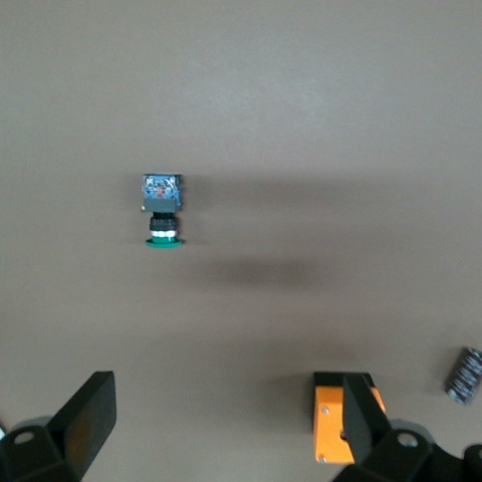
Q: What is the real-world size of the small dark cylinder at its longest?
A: Roughly 67 mm
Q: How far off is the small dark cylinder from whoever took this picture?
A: Roughly 452 mm
